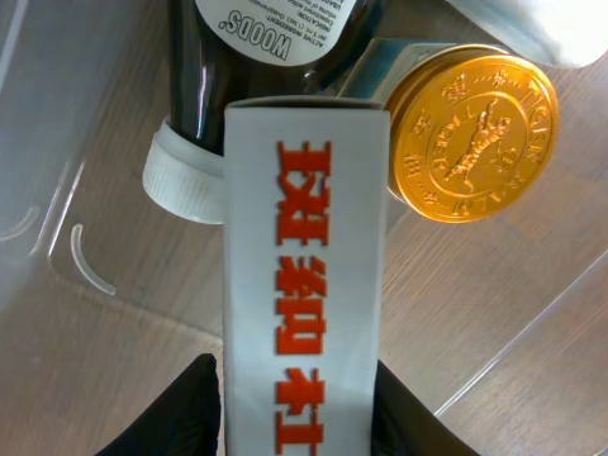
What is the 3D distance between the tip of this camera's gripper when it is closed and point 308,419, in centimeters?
2.2

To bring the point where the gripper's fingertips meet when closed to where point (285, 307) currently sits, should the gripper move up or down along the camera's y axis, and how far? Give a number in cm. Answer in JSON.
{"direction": "up", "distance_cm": 2.1}

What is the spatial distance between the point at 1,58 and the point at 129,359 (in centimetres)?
12.4

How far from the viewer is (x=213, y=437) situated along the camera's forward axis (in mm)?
86

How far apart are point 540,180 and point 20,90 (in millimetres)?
186

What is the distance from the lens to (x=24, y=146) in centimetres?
13.1

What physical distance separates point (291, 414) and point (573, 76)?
14.9 centimetres

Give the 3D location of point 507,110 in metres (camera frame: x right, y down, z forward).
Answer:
(0.043, -0.025, 0.088)

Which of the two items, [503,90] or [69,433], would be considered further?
[69,433]

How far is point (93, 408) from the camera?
0.188 meters

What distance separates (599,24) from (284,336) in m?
0.111

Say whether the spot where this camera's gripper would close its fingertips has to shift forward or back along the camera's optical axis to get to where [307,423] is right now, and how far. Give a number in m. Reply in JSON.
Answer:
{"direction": "back", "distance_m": 0.022}

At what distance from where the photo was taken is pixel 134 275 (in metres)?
0.158

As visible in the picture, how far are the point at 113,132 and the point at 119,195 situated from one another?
2.3 centimetres

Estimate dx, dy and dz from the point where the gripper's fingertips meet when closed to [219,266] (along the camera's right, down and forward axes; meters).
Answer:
(-0.029, -0.019, 0.067)

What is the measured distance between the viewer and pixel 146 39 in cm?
12.2

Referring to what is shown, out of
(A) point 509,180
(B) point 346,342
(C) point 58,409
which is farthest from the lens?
(C) point 58,409

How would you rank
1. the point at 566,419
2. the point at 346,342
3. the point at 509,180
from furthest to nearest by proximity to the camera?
the point at 566,419 > the point at 509,180 > the point at 346,342

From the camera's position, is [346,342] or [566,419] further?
[566,419]

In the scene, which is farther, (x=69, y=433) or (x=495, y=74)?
(x=69, y=433)

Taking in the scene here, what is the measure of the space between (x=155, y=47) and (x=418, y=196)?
91 millimetres

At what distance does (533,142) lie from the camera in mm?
92

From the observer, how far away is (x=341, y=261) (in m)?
0.070

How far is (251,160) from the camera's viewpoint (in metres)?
0.066

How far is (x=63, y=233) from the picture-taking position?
0.481ft

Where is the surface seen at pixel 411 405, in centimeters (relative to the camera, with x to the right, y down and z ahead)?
(1.8, 3.0, 6.8)

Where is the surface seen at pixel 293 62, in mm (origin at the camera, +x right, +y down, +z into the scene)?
(-3, -38, 95)
